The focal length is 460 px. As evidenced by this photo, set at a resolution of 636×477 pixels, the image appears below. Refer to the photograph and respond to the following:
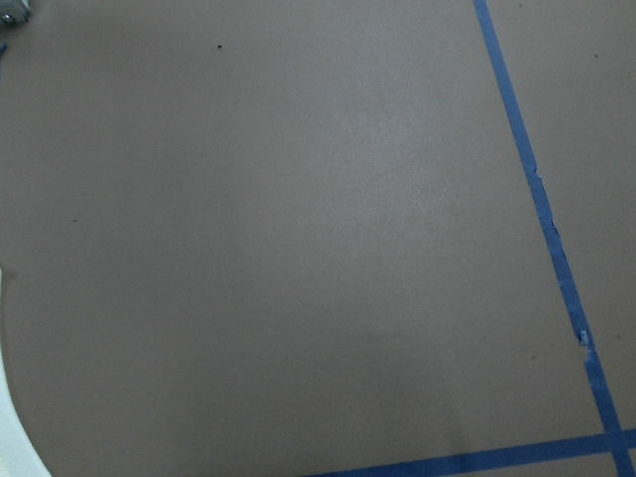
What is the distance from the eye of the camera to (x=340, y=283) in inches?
11.95

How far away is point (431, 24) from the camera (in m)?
0.37

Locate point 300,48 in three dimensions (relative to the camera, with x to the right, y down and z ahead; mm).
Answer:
(-15, -152, 370)

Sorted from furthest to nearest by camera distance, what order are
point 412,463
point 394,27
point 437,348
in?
point 394,27
point 437,348
point 412,463

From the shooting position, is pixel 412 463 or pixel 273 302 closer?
pixel 412 463

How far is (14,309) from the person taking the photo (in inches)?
12.05

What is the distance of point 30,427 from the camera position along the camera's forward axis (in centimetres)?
28.0

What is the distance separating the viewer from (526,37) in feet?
1.19

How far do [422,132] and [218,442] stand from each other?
0.822 ft

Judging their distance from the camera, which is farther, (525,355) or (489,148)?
(489,148)

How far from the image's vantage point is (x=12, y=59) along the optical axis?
378 millimetres

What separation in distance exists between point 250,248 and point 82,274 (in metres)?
0.12

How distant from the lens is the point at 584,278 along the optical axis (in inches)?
11.69

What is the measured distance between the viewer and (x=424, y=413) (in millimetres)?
274

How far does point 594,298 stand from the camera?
0.29 metres

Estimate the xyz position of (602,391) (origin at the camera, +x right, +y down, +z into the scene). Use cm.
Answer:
(16.9, 9.2, 27.4)

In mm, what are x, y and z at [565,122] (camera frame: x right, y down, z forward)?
(181, -84, 336)

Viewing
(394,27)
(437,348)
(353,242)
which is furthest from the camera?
(394,27)

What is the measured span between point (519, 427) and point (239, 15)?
14.47 inches

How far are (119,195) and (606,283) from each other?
0.34 m

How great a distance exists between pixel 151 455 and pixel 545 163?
1.055ft

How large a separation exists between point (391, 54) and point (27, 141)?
29.0 cm

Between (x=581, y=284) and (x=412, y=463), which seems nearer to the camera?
(x=412, y=463)
